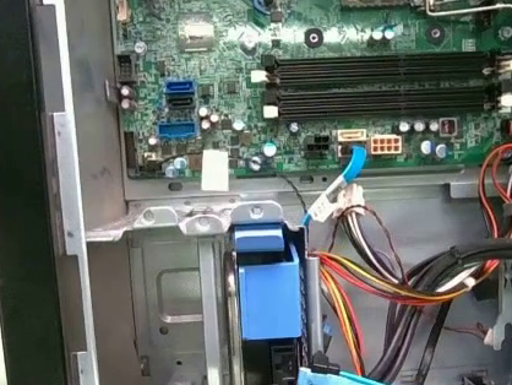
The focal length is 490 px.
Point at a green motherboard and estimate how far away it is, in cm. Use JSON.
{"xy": [260, 43], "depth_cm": 29.6}
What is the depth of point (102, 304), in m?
0.251
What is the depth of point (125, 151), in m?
0.297
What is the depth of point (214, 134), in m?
0.300
